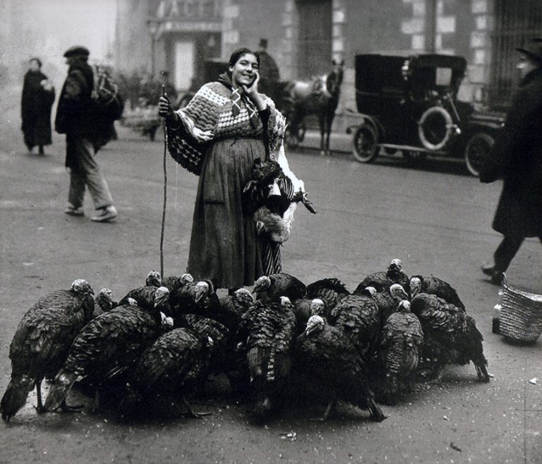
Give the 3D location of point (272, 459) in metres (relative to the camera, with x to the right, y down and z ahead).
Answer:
(0.01, 1.08, 3.76)

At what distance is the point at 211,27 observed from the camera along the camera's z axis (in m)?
30.5

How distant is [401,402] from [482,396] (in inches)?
20.1

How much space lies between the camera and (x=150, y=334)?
14.1ft

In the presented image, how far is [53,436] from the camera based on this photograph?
3.94 m

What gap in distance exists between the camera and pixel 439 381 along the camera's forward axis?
4.77m

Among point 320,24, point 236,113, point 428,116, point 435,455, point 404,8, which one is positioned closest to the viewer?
point 435,455

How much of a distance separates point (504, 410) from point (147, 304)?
2107 mm

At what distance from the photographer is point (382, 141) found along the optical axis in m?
16.6

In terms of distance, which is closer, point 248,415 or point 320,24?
point 248,415

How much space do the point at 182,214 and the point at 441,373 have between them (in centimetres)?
639

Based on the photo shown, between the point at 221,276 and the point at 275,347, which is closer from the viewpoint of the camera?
the point at 275,347

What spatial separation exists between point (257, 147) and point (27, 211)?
606cm

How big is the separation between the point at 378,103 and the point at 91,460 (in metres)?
13.6

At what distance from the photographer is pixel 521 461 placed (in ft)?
12.4

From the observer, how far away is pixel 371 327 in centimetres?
442

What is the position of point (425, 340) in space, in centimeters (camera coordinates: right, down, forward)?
(92, 65, 470)

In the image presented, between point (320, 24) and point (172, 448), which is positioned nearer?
point (172, 448)

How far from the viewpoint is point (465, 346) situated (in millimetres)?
4723

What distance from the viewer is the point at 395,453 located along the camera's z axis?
152 inches

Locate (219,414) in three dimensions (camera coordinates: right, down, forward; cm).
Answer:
(-28, 98, 426)

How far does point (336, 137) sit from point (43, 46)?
13322 millimetres

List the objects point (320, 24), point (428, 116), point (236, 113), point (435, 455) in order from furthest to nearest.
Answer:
point (320, 24)
point (428, 116)
point (236, 113)
point (435, 455)
